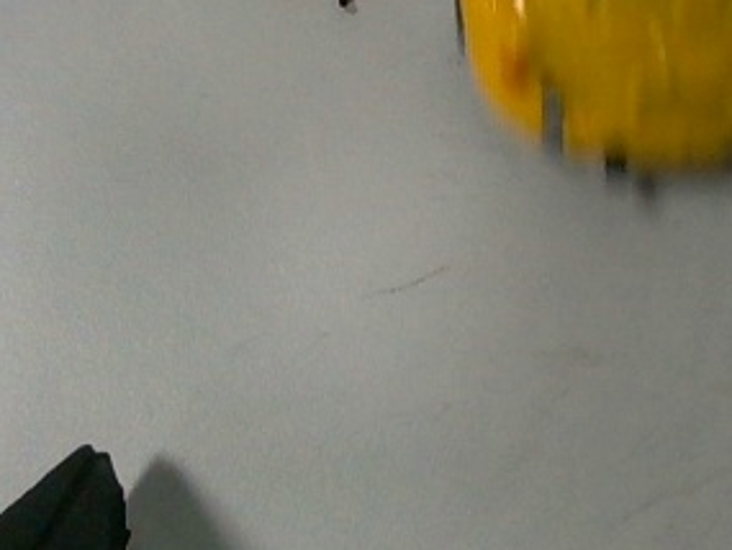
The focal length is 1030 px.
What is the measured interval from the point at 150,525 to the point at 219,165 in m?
0.039

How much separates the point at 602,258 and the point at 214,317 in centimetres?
4.2

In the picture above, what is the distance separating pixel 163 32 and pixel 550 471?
0.065 m

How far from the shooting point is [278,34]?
0.379 ft

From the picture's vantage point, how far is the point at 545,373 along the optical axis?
0.107m

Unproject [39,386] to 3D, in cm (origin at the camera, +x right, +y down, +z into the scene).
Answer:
(-3.5, 1.2, 11.0)

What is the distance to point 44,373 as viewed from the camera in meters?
0.111

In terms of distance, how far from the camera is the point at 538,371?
107 millimetres

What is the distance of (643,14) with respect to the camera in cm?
9.1

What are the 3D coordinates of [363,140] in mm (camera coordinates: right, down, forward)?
(0, -15, 112)

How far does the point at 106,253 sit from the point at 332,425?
31 millimetres

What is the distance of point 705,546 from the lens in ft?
0.337

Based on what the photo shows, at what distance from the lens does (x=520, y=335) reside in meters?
0.107

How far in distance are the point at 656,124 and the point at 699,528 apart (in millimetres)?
41

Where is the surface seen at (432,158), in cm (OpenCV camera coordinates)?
(0.7, -1.3, 11.1)

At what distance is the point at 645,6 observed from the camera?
91 millimetres

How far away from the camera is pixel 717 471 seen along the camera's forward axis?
0.104 meters
